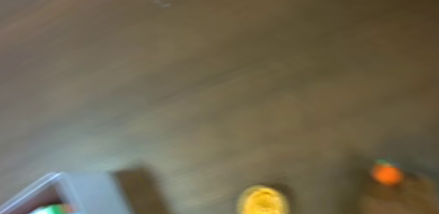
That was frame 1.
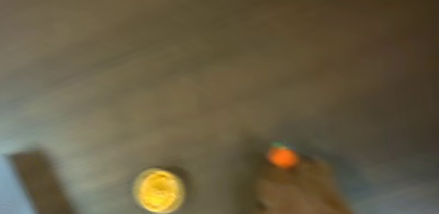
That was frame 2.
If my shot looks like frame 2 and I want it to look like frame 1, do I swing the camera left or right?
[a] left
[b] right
a

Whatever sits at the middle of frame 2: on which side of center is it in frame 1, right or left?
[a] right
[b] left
a

